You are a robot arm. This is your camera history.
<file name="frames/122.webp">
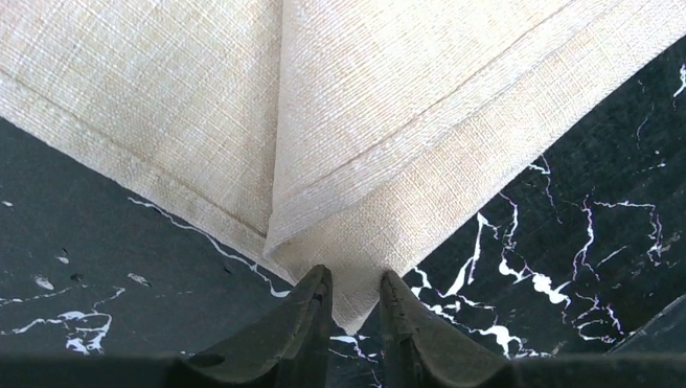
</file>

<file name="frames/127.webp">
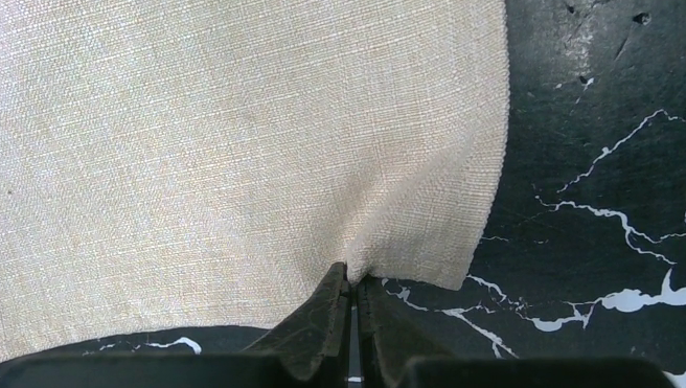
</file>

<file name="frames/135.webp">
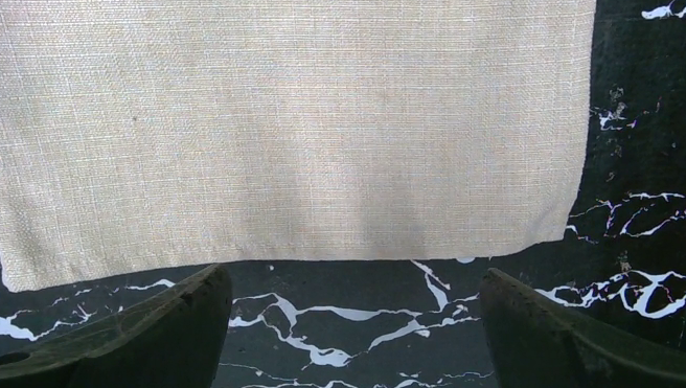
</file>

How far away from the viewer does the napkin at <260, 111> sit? Looks like 19.0cm.
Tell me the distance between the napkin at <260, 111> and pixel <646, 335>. About 22.3cm, straight-line.
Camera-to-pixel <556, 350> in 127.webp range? I'd estimate 15.4cm.
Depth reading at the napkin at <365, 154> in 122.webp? Close to 13.2cm.
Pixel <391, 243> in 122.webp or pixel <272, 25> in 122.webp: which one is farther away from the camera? It's pixel <391, 243> in 122.webp.
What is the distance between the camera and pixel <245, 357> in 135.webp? Looks like 22.9cm.
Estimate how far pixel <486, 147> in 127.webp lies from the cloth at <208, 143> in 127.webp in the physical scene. Approximately 9.4cm.
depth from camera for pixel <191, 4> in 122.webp It's about 11.8cm away.
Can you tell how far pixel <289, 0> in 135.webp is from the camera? Maybe 17.8cm.
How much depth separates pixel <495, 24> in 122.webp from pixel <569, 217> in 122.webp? Around 6.4cm, I think.
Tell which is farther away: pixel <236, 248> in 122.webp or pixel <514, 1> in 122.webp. Pixel <236, 248> in 122.webp, I'd say.
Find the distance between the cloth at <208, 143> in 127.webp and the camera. Roughly 16.1cm.
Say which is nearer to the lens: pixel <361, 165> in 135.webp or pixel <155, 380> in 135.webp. Pixel <155, 380> in 135.webp, it seems.
